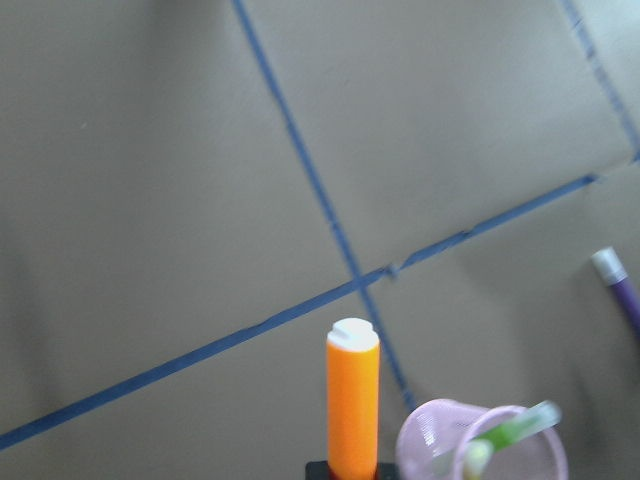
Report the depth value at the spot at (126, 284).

roughly 0.374 meters

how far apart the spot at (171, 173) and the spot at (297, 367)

roughly 0.199 meters

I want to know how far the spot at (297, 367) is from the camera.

roughly 0.395 meters

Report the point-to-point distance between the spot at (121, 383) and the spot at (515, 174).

roughly 0.432 meters

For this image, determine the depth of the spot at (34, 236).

roughly 0.363 meters

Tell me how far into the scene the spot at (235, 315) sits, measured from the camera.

roughly 0.391 meters

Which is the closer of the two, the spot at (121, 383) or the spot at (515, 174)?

the spot at (121, 383)

